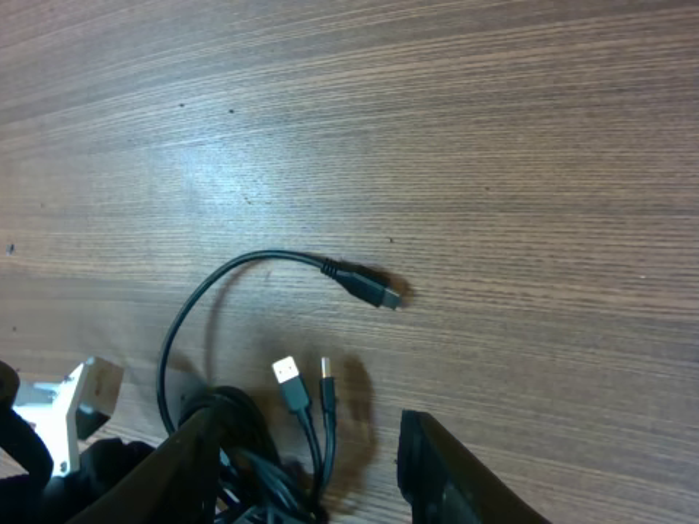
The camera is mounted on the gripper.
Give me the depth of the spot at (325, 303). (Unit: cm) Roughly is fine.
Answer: I'd say 30 cm.
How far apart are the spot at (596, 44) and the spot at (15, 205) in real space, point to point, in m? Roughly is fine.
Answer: Approximately 0.46 m.
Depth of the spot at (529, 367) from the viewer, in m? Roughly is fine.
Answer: That's 0.27 m.
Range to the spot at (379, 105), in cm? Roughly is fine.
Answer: That's 29 cm.
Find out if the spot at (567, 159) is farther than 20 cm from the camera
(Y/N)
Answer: Y
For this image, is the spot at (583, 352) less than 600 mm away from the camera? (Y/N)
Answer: Y
